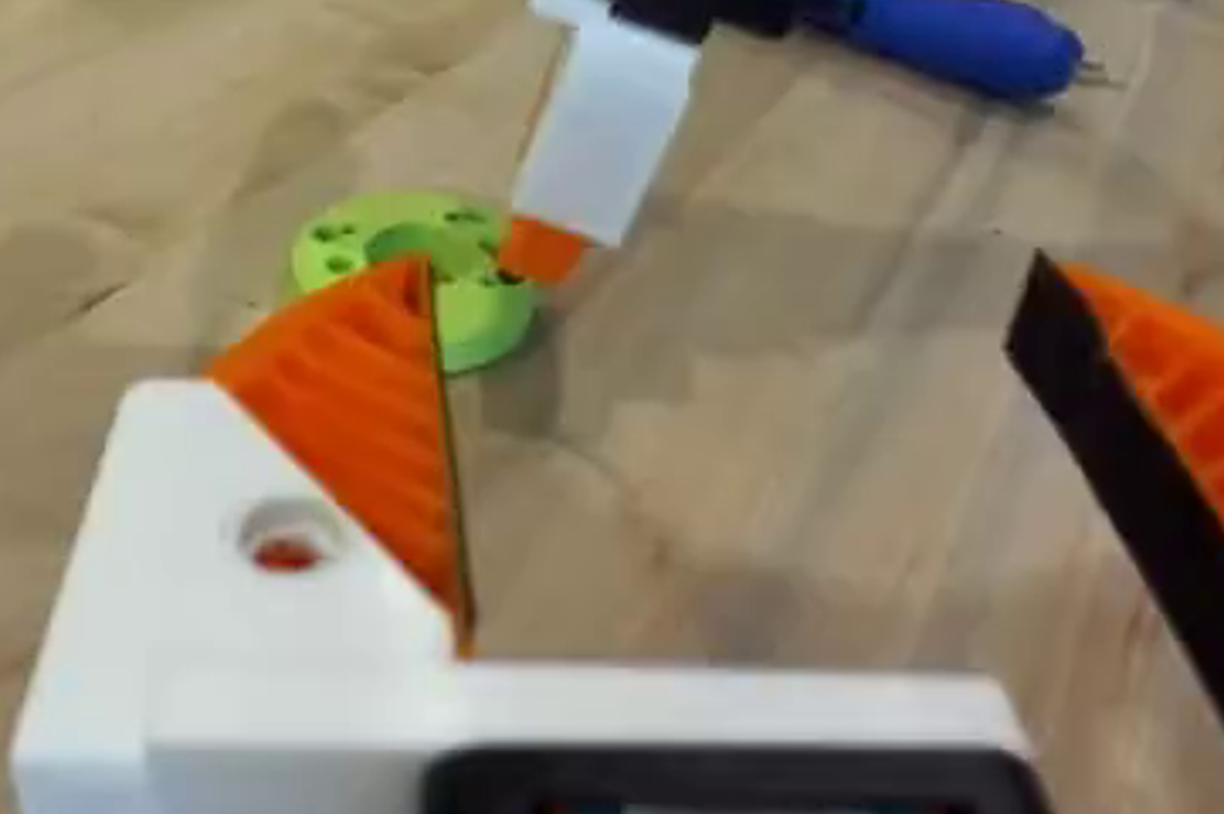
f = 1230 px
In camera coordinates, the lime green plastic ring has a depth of forty-two centimetres.
